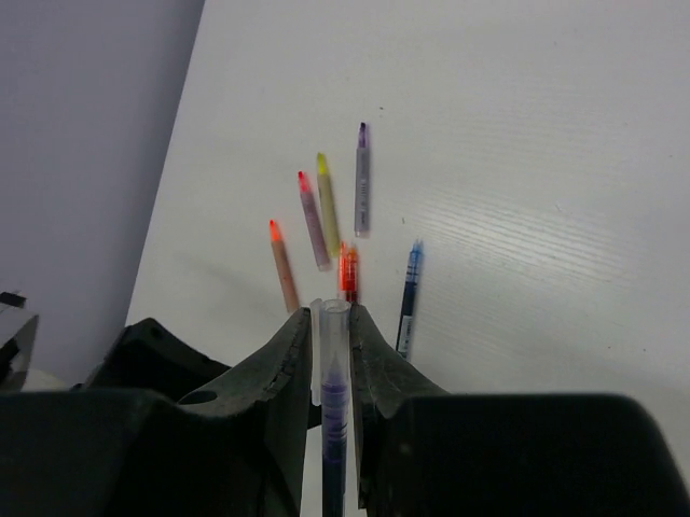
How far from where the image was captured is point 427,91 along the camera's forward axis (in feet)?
1.16

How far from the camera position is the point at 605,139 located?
276mm

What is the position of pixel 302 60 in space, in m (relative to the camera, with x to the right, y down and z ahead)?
(-0.046, -0.208, 0.440)

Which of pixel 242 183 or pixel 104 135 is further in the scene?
pixel 104 135

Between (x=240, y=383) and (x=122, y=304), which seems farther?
(x=122, y=304)

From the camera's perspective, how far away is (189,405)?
67mm

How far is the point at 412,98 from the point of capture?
361 millimetres

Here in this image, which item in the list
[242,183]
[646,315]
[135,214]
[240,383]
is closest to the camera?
[240,383]

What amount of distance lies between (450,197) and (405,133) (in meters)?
0.07

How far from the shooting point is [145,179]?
60.0 cm

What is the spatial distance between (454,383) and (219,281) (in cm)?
29.0

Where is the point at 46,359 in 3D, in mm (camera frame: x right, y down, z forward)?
(-407, 133, 572)

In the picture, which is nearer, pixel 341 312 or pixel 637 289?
pixel 341 312

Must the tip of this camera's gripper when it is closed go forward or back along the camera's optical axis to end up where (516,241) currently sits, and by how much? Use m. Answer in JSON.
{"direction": "forward", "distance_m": 0.154}

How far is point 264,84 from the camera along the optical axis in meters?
0.47

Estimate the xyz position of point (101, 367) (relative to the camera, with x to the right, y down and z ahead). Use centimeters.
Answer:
(-11.7, 5.1, 20.1)

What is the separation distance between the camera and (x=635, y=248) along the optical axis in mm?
261

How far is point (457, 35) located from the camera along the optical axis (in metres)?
0.34

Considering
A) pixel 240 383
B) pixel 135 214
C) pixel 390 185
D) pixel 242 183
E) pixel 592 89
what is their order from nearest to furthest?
pixel 240 383
pixel 592 89
pixel 390 185
pixel 242 183
pixel 135 214

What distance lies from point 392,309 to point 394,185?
10.5 centimetres

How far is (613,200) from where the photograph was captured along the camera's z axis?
270 mm

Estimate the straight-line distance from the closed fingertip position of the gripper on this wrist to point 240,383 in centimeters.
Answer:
6.9

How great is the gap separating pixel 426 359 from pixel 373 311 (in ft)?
0.20

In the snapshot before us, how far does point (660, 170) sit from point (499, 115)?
0.366 feet

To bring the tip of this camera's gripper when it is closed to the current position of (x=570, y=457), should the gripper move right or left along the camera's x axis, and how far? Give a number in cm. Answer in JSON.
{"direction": "right", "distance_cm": 2.2}

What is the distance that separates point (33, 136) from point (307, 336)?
53.6cm

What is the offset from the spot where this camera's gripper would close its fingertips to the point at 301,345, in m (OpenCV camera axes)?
(-0.006, 0.002, -0.043)
